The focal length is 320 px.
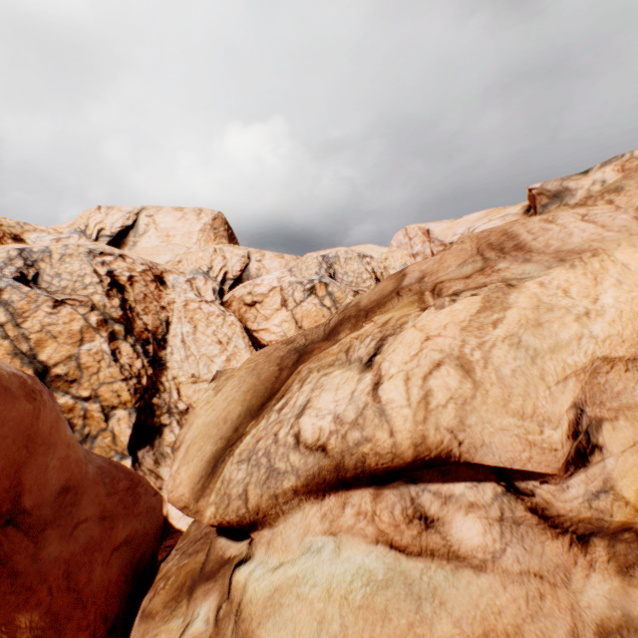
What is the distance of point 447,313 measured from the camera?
4871 millimetres

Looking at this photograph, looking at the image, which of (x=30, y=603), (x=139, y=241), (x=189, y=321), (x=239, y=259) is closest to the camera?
(x=30, y=603)

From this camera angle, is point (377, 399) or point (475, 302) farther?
point (475, 302)

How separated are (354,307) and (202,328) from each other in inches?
1046

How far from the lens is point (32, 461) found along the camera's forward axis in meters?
6.32

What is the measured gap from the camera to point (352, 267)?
41125 millimetres

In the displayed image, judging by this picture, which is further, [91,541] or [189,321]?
[189,321]

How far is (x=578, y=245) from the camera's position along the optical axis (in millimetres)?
6375

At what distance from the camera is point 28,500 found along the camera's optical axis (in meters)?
6.09

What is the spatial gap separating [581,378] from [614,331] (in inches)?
32.4

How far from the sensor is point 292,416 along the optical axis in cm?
599

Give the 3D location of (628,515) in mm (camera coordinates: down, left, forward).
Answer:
(2618, -4116, 4242)

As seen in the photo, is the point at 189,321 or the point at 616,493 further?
the point at 189,321

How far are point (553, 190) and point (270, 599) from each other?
41.5 m

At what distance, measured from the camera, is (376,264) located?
1745 inches

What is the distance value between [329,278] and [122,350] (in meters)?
22.6

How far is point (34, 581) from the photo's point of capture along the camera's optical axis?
17.9 feet

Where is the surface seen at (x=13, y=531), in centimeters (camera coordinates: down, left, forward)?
(372, 535, 558)

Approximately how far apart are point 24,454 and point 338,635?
6444 millimetres

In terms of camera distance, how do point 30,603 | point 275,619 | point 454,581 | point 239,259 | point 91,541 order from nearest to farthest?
point 454,581 < point 275,619 < point 30,603 < point 91,541 < point 239,259

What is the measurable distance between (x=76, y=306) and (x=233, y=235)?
50885 mm

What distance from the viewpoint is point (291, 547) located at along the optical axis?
5.43 metres

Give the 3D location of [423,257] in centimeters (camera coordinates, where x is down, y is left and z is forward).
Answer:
(-977, -1660, 5084)
